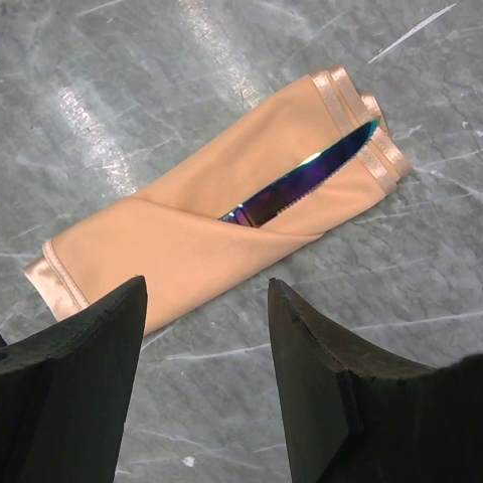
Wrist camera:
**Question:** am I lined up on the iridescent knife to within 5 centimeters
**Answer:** nope

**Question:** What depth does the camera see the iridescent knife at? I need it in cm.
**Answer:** 25.5 centimeters

